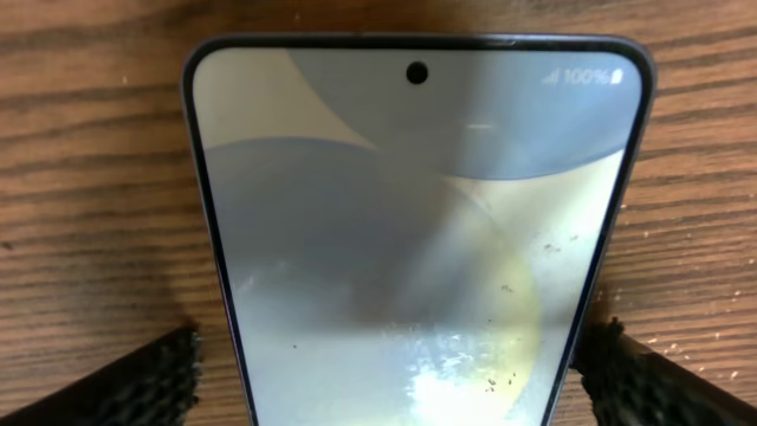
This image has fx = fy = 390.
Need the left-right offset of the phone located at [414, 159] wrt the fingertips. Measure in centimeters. 0.7 centimeters right.
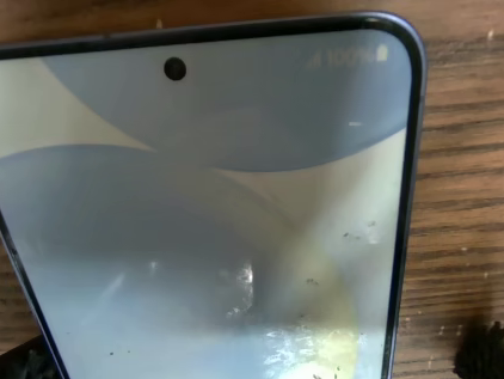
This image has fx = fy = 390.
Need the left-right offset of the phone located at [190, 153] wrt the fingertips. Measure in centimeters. 1.0 centimeters left.
